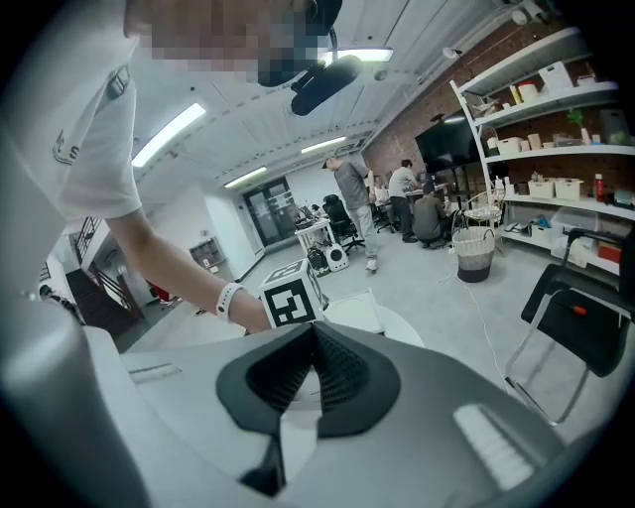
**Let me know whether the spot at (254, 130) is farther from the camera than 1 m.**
Yep

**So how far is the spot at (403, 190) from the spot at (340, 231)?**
Roughly 1.29 m

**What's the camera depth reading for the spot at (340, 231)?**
Roughly 2.67 m

